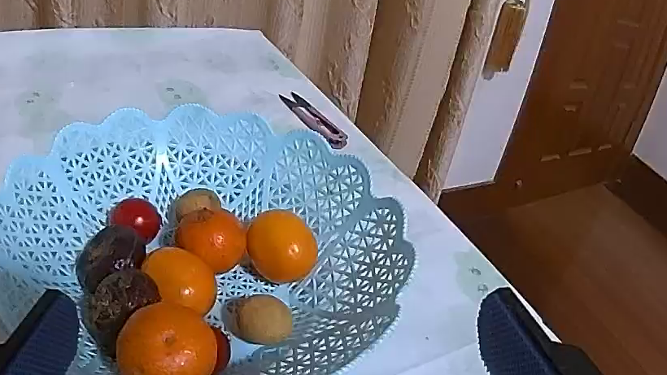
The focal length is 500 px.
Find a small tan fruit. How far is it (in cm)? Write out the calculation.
Position in the image: (263, 320)
Edge pixels: (234, 319), (292, 319)
Apparent size = 292 − 234 = 58 px
True size ≈ 2.8 cm
Depth = focal length × true size ÷ apparent size = 500 × 2.8 ÷ 58 = 24.1 cm
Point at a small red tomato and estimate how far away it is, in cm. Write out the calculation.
Position in the image: (137, 214)
Edge pixels: (116, 206), (160, 228)
Apparent size = √((160 − 116)² + (228 − 206)²) = 49 px
True size ≈ 2.8 cm
Depth = focal length × true size ÷ apparent size = 500 × 2.8 ÷ 49 = 28.6 cm
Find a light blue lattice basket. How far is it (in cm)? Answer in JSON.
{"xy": [50, 203], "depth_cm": 26.3}
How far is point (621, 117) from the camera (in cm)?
174.3
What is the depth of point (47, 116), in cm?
39.7
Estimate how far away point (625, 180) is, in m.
1.963
